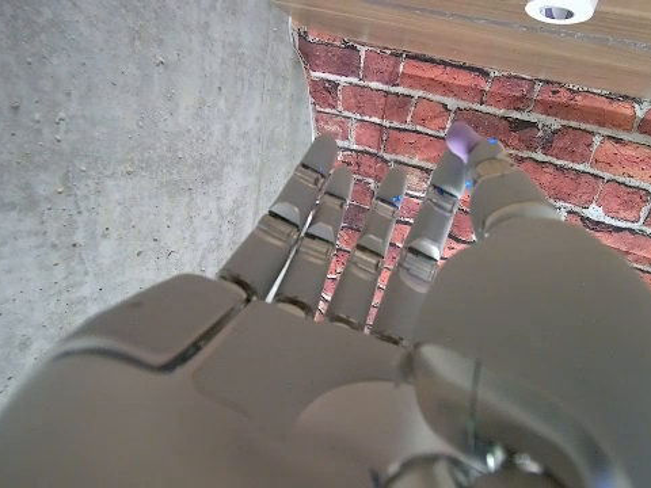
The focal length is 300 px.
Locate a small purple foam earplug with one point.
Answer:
(461, 136)

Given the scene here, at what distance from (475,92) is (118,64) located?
624 millimetres

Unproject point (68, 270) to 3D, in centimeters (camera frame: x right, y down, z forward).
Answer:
(-31.5, 3.2, 41.8)

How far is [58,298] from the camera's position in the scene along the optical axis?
1.374 ft

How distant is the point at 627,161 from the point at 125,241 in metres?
0.874

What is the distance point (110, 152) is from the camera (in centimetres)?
42.2

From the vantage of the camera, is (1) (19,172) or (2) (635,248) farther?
(2) (635,248)

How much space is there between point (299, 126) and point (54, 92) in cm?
50.9

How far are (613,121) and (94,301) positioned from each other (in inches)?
36.37

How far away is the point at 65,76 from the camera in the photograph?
1.186 ft

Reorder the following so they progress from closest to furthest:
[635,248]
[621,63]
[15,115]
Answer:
[15,115], [621,63], [635,248]

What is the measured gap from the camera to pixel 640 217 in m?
0.518

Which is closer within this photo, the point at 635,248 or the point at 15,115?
the point at 15,115

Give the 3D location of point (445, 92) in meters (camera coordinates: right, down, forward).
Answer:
(0.272, -0.312, 0.654)

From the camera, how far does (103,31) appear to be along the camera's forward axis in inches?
14.95

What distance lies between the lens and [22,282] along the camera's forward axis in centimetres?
38.2

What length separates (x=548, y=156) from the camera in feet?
1.863

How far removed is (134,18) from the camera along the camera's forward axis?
40.3 cm

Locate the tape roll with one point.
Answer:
(556, 10)
